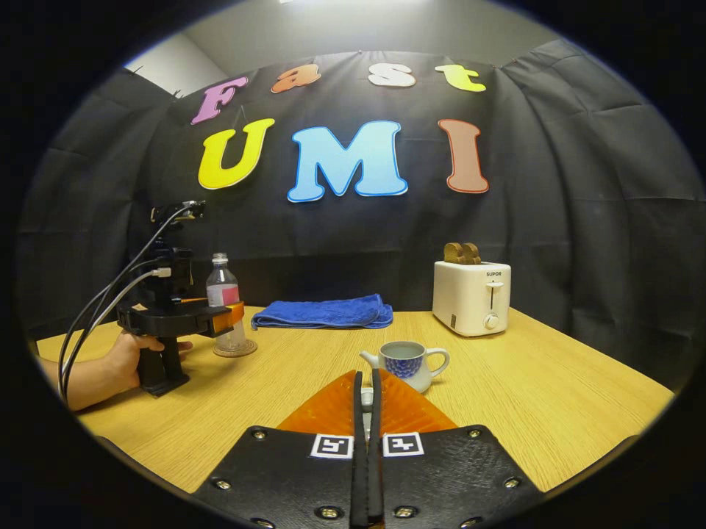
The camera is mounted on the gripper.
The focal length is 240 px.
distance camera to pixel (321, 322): 21.2 inches
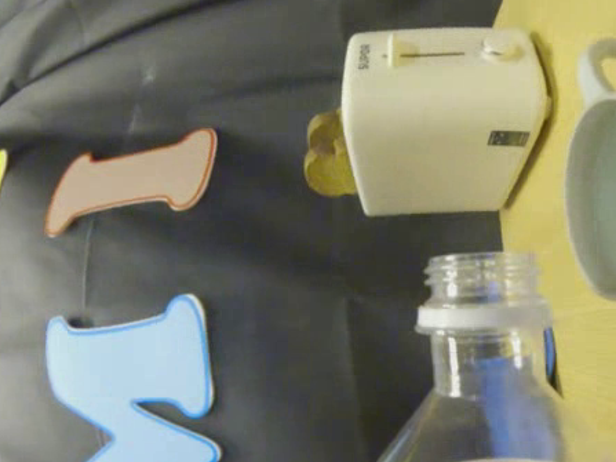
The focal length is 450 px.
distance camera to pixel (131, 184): 25.2 inches
